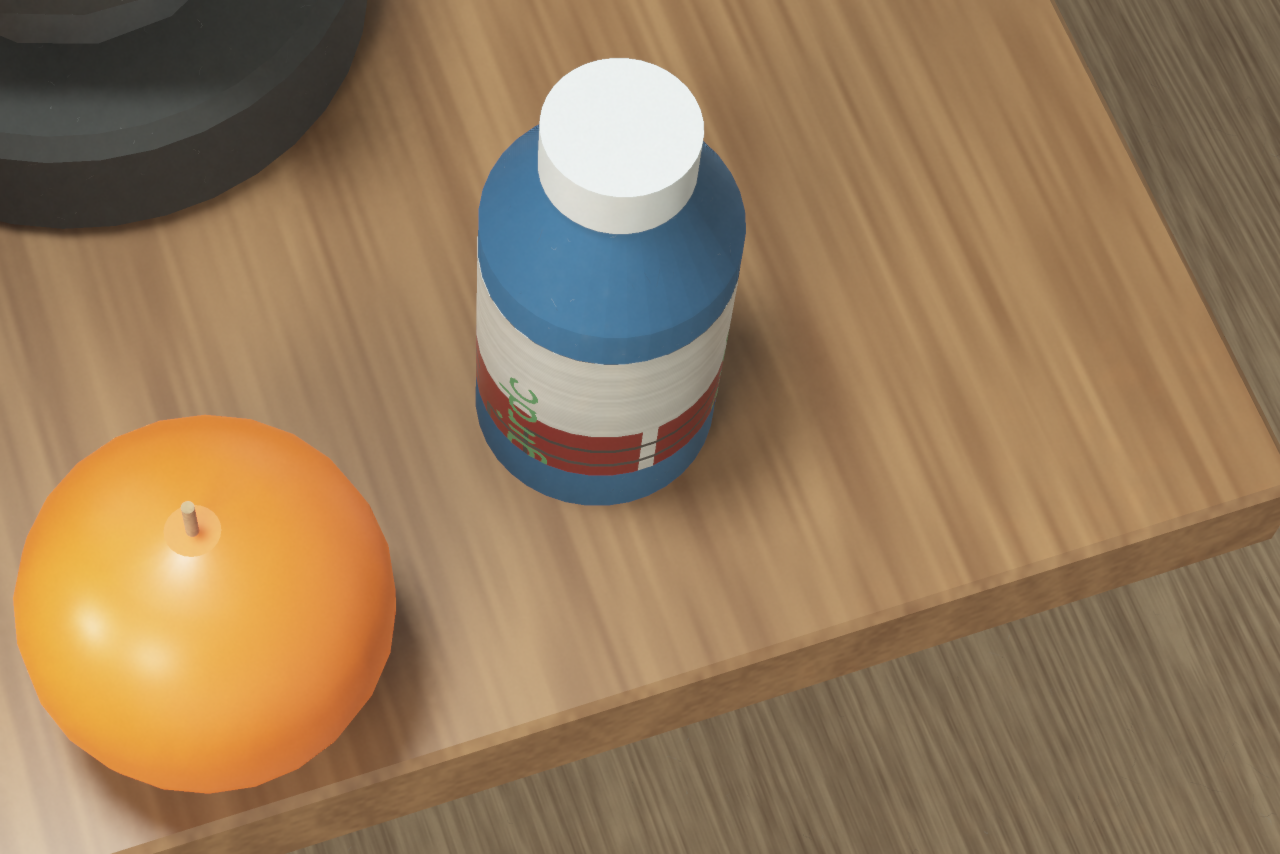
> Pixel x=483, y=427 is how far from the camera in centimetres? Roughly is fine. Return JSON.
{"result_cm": 59}
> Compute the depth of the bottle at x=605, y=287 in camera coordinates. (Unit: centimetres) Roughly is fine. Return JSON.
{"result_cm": 51}
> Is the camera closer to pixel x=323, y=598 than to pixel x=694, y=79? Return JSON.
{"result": true}
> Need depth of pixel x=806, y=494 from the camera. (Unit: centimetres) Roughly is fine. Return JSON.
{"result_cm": 59}
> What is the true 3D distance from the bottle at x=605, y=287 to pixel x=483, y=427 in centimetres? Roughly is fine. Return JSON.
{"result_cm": 8}
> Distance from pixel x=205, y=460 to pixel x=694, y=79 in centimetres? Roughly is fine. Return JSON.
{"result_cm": 18}
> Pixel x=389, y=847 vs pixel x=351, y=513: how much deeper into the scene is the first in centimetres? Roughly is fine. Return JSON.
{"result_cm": 88}
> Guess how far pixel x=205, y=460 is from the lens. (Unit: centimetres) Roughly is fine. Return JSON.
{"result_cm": 51}
